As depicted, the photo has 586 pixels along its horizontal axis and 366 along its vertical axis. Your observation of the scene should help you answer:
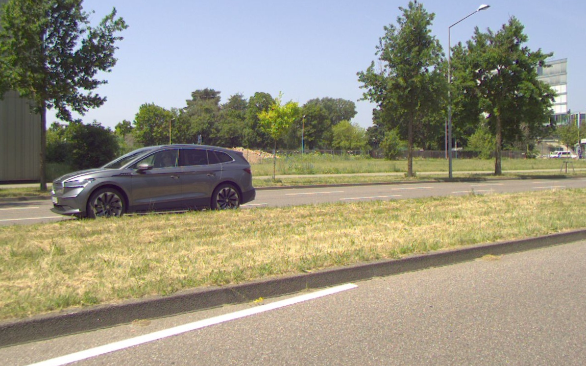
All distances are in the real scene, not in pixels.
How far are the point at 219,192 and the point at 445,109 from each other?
23484mm

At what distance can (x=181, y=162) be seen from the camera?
10254mm

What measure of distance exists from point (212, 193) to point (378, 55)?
2077 cm

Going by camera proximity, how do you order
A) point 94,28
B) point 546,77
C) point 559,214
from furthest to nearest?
point 546,77 > point 94,28 > point 559,214

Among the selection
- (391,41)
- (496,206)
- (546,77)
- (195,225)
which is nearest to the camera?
(195,225)

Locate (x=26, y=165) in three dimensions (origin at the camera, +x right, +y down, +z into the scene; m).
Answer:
(-13.39, -0.79, 22.85)

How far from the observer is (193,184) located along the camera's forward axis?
1043 centimetres

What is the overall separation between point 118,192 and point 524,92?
3294 cm

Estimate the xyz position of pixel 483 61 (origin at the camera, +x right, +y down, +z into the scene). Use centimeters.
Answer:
(1256, -781, 3341)

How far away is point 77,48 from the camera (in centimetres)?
1718

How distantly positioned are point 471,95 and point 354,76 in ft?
34.7

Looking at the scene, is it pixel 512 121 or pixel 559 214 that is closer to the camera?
pixel 559 214

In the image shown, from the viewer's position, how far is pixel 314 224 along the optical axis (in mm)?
8117

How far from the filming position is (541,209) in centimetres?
1039

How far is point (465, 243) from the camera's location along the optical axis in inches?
276

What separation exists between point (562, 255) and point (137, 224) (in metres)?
6.09

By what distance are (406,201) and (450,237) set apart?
436 cm

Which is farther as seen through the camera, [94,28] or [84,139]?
[84,139]

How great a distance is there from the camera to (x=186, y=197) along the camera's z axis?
34.0 feet

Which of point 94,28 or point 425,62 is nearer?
point 94,28

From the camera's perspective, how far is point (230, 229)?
749 cm

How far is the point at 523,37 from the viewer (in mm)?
33866

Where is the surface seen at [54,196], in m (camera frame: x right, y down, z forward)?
(-8.01, 0.47, 15.48)
